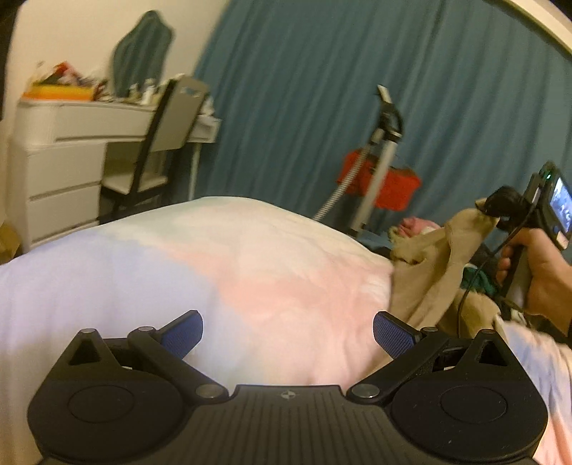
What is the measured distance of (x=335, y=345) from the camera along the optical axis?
276 mm

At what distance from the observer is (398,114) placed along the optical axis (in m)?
0.996

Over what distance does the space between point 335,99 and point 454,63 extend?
0.799 meters

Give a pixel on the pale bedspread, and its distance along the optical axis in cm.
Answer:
[222,265], 31.9 cm

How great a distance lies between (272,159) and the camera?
5.105 ft

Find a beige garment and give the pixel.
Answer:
[440, 265]

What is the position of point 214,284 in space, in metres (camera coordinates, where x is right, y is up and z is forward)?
(-0.079, -0.040, 0.284)

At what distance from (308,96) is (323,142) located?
299 mm

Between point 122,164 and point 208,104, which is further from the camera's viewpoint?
point 208,104

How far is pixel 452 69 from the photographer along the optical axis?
1.059 m

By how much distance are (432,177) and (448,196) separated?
151mm

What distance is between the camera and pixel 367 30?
113.6 centimetres

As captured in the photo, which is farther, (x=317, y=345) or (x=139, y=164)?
(x=139, y=164)

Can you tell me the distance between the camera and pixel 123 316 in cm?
19.5

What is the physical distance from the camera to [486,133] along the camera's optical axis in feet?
3.679

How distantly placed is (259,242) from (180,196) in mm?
1558

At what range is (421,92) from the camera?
3.801 feet

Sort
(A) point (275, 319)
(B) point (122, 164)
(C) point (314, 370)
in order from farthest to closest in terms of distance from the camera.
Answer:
1. (B) point (122, 164)
2. (A) point (275, 319)
3. (C) point (314, 370)

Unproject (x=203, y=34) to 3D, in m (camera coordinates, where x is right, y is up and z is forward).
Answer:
(-0.558, 1.440, 1.303)
